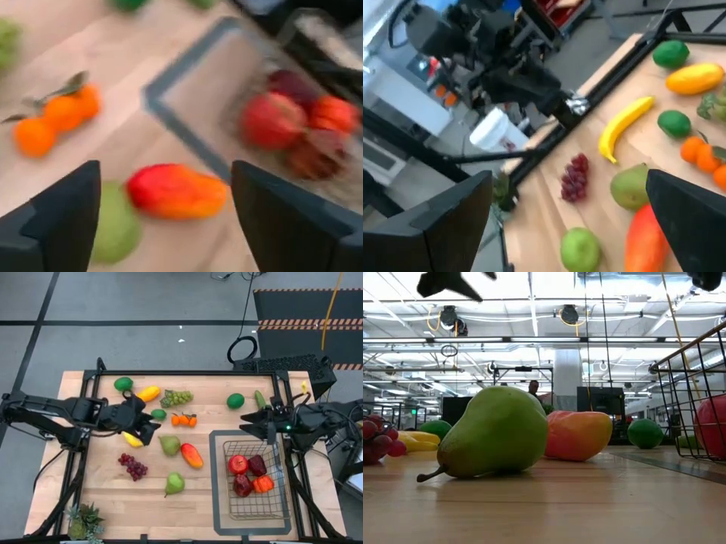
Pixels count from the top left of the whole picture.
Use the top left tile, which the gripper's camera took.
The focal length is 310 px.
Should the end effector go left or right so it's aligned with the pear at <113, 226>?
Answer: left
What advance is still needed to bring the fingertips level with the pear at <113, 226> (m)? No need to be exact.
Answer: 0.14 meters
